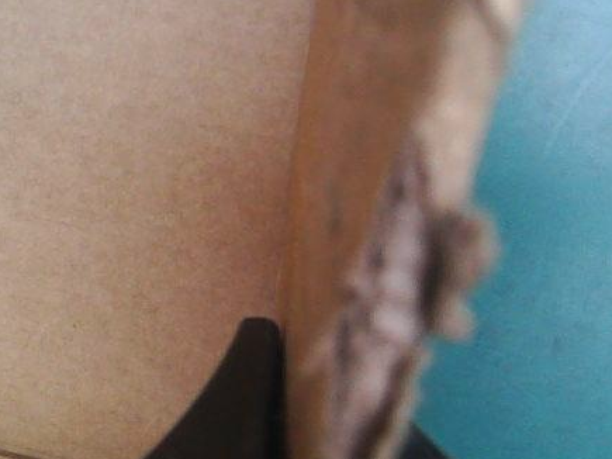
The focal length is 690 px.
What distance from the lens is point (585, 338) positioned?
149 millimetres

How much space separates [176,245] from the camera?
152 millimetres

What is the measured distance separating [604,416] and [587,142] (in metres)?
0.060

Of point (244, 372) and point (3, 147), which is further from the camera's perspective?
point (3, 147)

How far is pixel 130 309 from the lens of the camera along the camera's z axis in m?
0.159

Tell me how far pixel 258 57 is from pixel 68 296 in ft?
0.234

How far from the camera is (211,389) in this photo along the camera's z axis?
3.73 inches

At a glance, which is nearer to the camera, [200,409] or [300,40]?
[200,409]

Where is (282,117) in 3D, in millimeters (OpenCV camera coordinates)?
(-5, -23, 140)

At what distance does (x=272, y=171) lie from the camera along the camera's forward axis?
143 mm

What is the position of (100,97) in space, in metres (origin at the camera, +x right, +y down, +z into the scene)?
(-0.043, -0.028, 0.143)

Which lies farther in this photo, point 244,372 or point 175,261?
point 175,261

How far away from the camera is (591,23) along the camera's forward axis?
0.420ft

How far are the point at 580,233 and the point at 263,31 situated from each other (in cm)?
7.5

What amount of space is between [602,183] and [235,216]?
74mm

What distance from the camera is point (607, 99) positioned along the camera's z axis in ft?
0.434

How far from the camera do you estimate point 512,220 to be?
14.3 cm

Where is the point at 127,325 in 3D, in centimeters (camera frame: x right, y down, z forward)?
(-4.1, 2.2, 16.0)

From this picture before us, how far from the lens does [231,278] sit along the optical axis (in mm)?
152

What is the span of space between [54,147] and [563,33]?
0.347 ft

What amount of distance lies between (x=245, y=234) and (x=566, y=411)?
0.260 feet
